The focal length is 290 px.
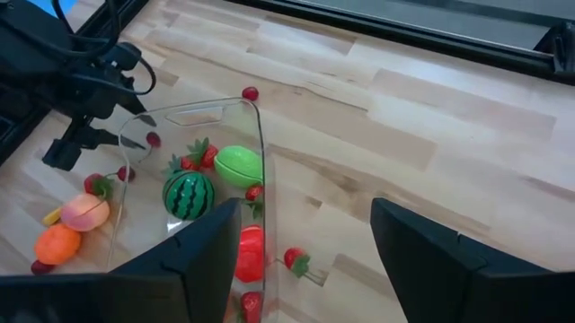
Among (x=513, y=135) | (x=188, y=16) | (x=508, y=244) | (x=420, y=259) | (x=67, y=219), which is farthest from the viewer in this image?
(x=188, y=16)

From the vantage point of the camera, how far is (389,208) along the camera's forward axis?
95mm

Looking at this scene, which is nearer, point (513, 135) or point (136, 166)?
point (513, 135)

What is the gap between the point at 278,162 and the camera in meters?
0.399

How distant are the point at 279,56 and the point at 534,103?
354 mm

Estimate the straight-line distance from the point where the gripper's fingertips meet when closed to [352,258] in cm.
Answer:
24.9

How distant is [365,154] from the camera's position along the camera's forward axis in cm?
37.9

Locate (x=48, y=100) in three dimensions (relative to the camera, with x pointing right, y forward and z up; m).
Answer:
(-0.264, 0.320, 0.066)

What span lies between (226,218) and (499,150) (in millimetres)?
380

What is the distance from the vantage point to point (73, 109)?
32.8cm

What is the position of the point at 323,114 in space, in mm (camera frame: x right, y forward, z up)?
(53, 416, 65)

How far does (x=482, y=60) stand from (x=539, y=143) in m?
0.133

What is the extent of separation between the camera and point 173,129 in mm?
457

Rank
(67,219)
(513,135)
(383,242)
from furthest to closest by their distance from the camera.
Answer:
(67,219) → (513,135) → (383,242)

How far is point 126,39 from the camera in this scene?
575 mm

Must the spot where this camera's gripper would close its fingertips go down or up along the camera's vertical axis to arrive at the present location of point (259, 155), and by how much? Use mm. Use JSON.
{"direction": "up", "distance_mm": 24}

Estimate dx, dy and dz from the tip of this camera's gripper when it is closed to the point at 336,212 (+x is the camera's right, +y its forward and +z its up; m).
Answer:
(0.050, 0.247, -0.045)

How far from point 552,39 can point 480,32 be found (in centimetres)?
8.1

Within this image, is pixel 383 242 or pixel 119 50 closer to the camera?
pixel 383 242

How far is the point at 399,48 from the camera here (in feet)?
1.433

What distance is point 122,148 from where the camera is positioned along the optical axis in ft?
1.517

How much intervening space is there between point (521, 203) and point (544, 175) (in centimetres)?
4.4

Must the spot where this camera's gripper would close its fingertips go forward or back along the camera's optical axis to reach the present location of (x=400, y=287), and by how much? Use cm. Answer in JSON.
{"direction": "back", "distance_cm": 2.3}

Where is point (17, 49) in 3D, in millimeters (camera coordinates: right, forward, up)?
(-236, 254, 96)

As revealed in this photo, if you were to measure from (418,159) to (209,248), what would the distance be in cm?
34.6

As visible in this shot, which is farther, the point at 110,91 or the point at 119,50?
the point at 119,50

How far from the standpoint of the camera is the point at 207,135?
44.0cm
